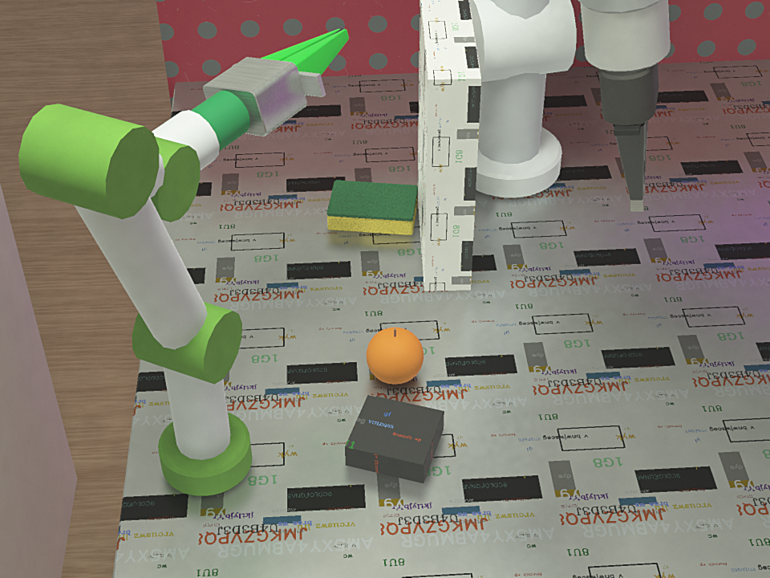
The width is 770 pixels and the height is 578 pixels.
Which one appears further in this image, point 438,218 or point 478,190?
point 478,190

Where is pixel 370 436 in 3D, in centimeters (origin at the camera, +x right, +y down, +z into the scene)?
(-1.5, 14.5, 121.7)

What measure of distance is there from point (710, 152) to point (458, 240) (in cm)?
44.8

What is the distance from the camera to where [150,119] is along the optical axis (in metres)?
3.274

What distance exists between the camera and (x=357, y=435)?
121.8 cm

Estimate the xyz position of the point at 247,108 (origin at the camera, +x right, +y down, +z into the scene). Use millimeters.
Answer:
(-127, -166, 1142)

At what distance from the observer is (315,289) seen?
4.686 ft

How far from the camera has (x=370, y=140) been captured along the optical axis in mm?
1656

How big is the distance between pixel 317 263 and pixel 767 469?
55.9cm

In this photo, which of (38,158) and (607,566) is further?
(607,566)

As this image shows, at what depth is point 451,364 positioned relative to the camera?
4.376 feet

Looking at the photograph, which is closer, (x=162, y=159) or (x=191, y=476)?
(x=162, y=159)

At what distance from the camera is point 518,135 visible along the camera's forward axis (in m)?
1.526

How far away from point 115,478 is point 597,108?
1190 millimetres

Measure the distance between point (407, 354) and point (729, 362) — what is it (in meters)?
0.353

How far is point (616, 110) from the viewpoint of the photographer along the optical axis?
1.081 m

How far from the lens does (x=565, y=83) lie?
1.761 meters
